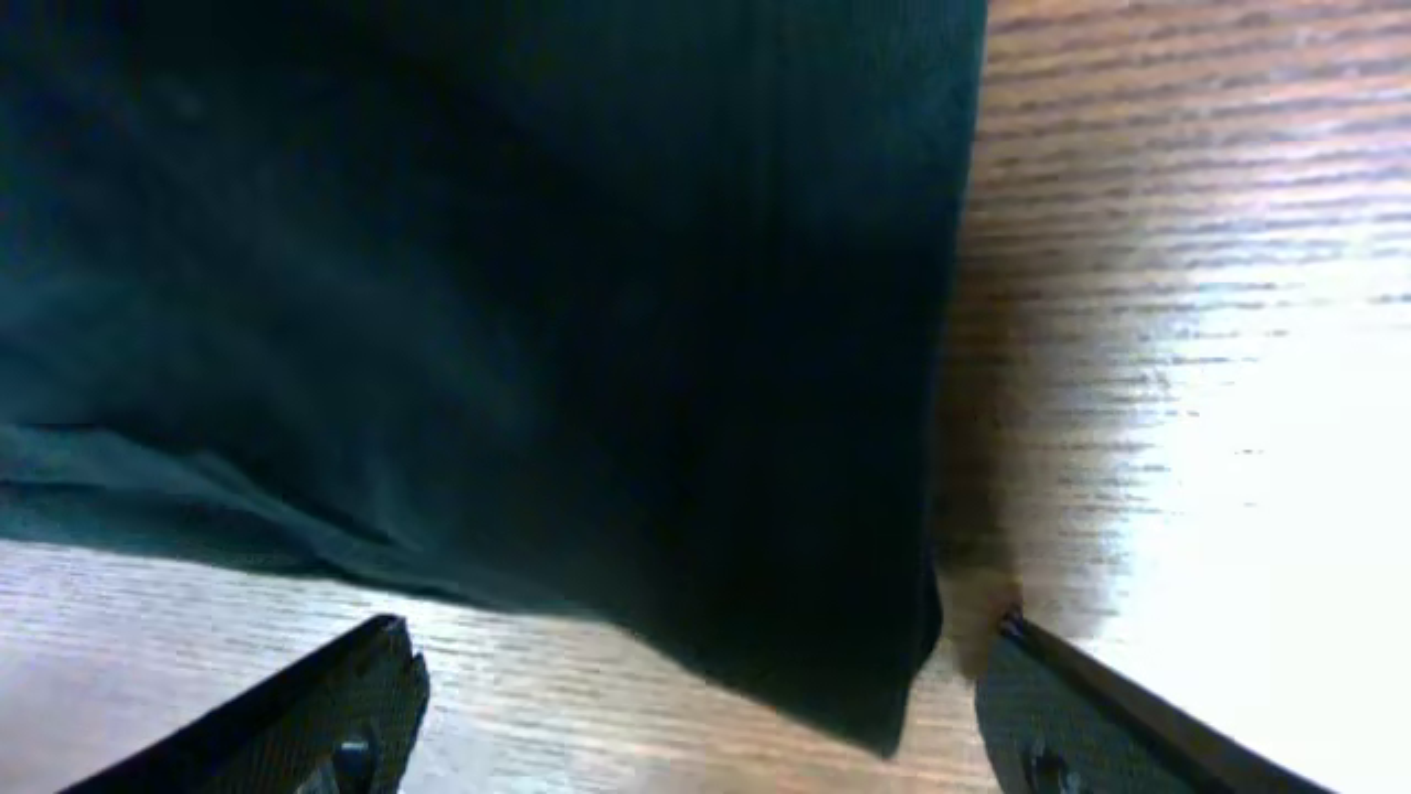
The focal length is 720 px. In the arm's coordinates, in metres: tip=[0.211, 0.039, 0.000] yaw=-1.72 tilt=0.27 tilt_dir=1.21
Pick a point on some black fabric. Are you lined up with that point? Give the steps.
Black fabric: pixel (472, 272)
Going straight down, the gripper lands at: (711, 622)
Gap right in the picture ≈ -0.032 m
Gap up in the picture ≈ 0.048 m
Picture right, in the arm's axes = (cos(yaw), sin(yaw)) = (cos(-1.72), sin(-1.72)) = (-0.149, -0.989)
Picture up, in the arm's axes = (-sin(yaw), cos(yaw)) = (0.989, -0.149)
Move = gap right * picture right + gap up * picture up = -0.032 * (-0.149, -0.989) + 0.048 * (0.989, -0.149) = (0.052, 0.024) m
Goal = tip + move = (0.211, 0.039) + (0.052, 0.024) = (0.263, 0.063) m
Length of the move = sqrt(0.052^2 + 0.024^2) = 0.057 m
Lined up (within 0.02 m)? 0.057 >= 0.02, so no
